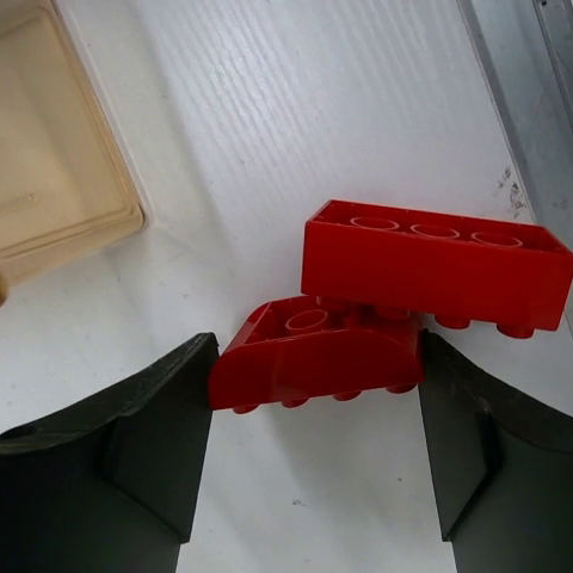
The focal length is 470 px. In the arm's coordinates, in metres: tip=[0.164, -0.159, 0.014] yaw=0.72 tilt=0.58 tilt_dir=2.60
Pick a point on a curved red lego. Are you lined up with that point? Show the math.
Curved red lego: pixel (313, 358)
Going straight down, the gripper lands at: (315, 344)
Gap right in the picture ≈ 0.007 m
Gap up in the picture ≈ 0.011 m, after correcting for the viewing angle (in raw pixels, the point is below the landing spot)
Picture right, in the arm's axes = (cos(yaw), sin(yaw)) = (cos(0.72), sin(0.72)) = (0.752, 0.659)
Picture up, in the arm's axes = (-sin(yaw), cos(yaw)) = (-0.659, 0.752)
Move = gap right × picture right + gap up × picture up = 0.007 × (0.752, 0.659) + 0.011 × (-0.659, 0.752) = (-0.002, 0.013) m
New position = tip + move = (0.164, -0.159) + (-0.002, 0.013) = (0.162, -0.146) m
Length of the move = √((-0.002)² + 0.013²) = 0.013 m
Lined up (within 0.02 m)? 0.013 < 0.02, so yes
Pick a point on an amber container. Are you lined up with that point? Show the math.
Amber container: pixel (32, 179)
Going straight down, the gripper lands at: (315, 344)
Gap right in the picture ≈ -0.097 m
Gap up in the picture ≈ 0.050 m
Picture right, in the arm's axes = (cos(yaw), sin(yaw)) = (cos(0.72), sin(0.72)) = (0.752, 0.659)
Picture up, in the arm's axes = (-sin(yaw), cos(yaw)) = (-0.659, 0.752)
Move = gap right × picture right + gap up × picture up = -0.097 × (0.752, 0.659) + 0.050 × (-0.659, 0.752) = (-0.106, -0.026) m
New position = tip + move = (0.164, -0.159) + (-0.106, -0.026) = (0.058, -0.185) m
Length of the move = √((-0.106)² + (-0.026)²) = 0.109 m
Lined up (within 0.02 m)? 0.109 ≥ 0.02, so no
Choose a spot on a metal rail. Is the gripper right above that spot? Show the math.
Metal rail: pixel (570, 179)
Going straight down, the gripper lands at: (315, 344)
Gap right in the picture ≈ 0.075 m
Gap up in the picture ≈ 0.050 m
Picture right, in the arm's axes = (cos(yaw), sin(yaw)) = (cos(0.72), sin(0.72)) = (0.752, 0.659)
Picture up, in the arm's axes = (-sin(yaw), cos(yaw)) = (-0.659, 0.752)
Move = gap right × picture right + gap up × picture up = 0.075 × (0.752, 0.659) + 0.050 × (-0.659, 0.752) = (0.023, 0.087) m
New position = tip + move = (0.164, -0.159) + (0.023, 0.087) = (0.187, -0.072) m
Length of the move = √(0.023² + 0.087²) = 0.090 m
Lined up (within 0.02 m)? 0.090 ≥ 0.02, so no
